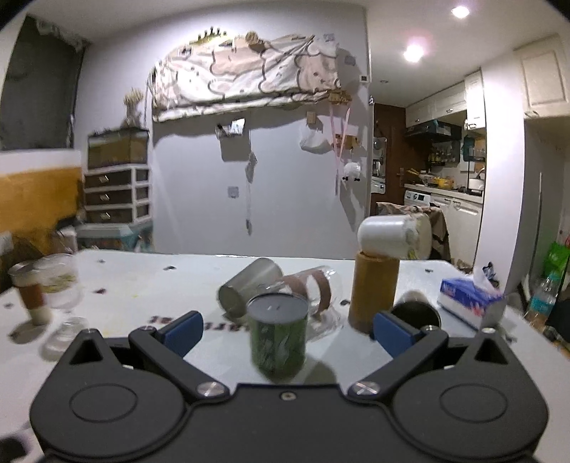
I'm trying to figure out if the brown sleeve @ <317, 289> or the dark cup @ <417, 313> is closer to the camera. Which? dark cup
Camera-to-green cup @ <279, 335> range in inches? 10.5
Along the viewing direction, how far away is the blue tissue pack @ <470, 301> in inches? 13.9
From the camera, how far is the brown cylinder @ <374, 292> in inches? 14.0
Is distance camera to the white cup @ <394, 237> smaller than 10 inches? True or false? False
Tell me which of the spot at <404, 247> and the spot at <499, 119> is more distant from the lens. spot at <499, 119>
At what distance from the camera does the spot at <373, 93> appear in inches? 99.0
dist the brown sleeve @ <317, 289> to the dark cup @ <417, 313> in inches? 5.9
